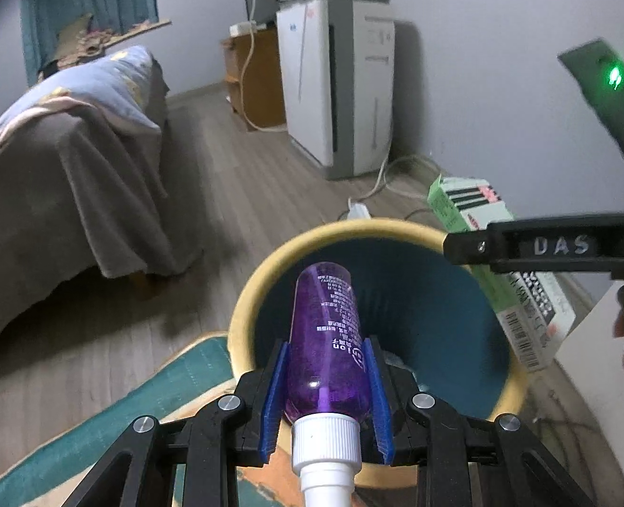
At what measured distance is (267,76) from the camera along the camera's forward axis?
114.8cm

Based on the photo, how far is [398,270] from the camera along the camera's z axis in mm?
330

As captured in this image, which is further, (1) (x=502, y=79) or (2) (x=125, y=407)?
(1) (x=502, y=79)

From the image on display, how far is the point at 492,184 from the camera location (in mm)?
617

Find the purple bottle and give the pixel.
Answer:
[328, 341]

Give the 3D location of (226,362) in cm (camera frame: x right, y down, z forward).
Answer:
(-7.6, 9.3, 23.4)

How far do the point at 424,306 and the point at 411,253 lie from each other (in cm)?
7.8

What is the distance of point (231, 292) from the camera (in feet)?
1.957

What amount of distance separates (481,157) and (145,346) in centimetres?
89.3

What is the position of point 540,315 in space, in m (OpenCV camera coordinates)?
(0.132, 0.033, 0.128)

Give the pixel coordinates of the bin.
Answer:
(252, 303)

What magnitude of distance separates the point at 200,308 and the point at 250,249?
19.3cm

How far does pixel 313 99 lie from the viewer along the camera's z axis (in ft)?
2.518

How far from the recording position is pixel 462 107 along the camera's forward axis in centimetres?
61.0

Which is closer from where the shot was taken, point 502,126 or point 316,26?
point 502,126

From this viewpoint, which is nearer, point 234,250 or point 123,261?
point 123,261

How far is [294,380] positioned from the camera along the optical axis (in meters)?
0.096

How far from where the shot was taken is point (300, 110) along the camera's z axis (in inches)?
35.23

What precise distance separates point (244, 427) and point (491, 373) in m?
0.249
